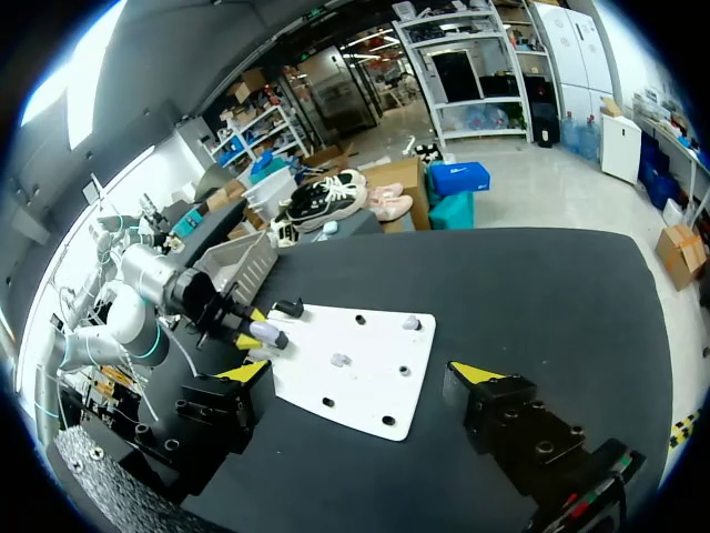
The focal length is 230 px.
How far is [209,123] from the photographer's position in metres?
3.700

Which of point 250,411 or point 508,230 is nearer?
point 250,411

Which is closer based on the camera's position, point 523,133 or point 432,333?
point 432,333

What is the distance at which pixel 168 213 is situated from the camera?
324.0 cm

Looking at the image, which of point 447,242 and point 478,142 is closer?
point 447,242

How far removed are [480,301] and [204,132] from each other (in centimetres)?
619.9

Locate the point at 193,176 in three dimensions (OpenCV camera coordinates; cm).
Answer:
(-368.2, -227.5, 385.0)

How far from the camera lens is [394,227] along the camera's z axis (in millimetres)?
912

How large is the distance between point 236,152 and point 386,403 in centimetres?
495.8

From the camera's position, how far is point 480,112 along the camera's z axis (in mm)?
2027

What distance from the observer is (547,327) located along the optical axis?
209mm

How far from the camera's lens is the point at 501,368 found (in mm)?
209

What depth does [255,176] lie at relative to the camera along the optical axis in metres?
2.365

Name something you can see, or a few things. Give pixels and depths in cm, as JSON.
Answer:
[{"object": "board", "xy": [366, 383], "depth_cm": 25.9}]

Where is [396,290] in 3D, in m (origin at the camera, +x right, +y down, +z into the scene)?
(0.055, 0.017, 0.346)

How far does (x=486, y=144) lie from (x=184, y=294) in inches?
121.42

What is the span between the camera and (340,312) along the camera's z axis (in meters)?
0.351

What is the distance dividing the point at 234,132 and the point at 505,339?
4710 millimetres
